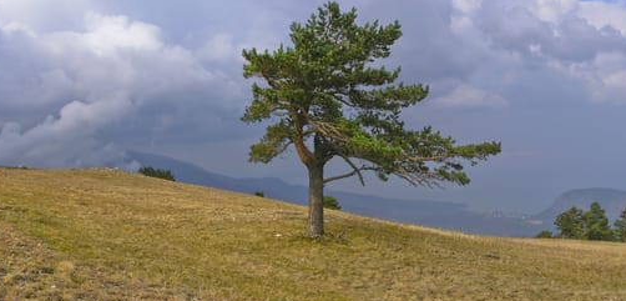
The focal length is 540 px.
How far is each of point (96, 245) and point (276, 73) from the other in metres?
11.9

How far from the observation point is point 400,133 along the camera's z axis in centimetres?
2967

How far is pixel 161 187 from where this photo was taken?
58682mm

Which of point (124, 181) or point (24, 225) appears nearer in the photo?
point (24, 225)

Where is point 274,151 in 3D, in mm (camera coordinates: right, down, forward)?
(-2137, 58, 31146)

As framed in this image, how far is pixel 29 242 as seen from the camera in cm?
2174

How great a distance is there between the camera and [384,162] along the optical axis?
28.0 metres

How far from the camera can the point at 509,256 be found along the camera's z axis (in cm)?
3480

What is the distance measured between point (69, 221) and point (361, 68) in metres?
17.4

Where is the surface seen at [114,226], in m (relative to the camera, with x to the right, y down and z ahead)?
(-10.70, 4.09, 30.07)

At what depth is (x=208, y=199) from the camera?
170ft

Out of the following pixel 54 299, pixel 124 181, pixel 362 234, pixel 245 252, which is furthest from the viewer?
pixel 124 181

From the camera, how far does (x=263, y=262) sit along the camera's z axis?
24.9m

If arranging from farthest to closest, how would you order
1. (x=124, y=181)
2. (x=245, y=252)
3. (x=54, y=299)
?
(x=124, y=181)
(x=245, y=252)
(x=54, y=299)

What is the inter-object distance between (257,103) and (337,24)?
624 centimetres

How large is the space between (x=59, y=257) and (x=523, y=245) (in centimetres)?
3646

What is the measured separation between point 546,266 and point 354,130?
1504cm

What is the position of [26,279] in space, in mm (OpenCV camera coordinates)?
(-8461, 3796, 16675)

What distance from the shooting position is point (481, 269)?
92.9ft

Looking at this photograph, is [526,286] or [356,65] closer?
[526,286]

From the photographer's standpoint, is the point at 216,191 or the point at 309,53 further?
the point at 216,191

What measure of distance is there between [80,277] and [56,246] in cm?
507

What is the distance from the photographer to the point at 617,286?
86.1ft
